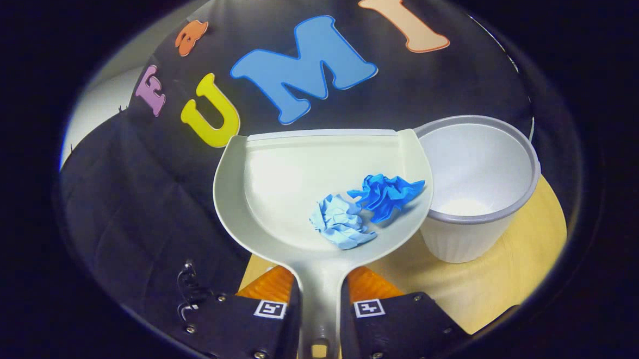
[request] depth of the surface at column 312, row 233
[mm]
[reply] 153
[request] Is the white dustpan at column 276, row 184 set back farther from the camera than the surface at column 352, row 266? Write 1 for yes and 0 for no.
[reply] 1
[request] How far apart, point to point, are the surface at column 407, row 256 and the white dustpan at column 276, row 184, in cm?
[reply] 33.2
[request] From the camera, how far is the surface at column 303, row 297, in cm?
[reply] 8.7
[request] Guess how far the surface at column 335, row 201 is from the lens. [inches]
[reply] 6.1
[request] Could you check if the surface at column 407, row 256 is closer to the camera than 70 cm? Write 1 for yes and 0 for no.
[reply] 1
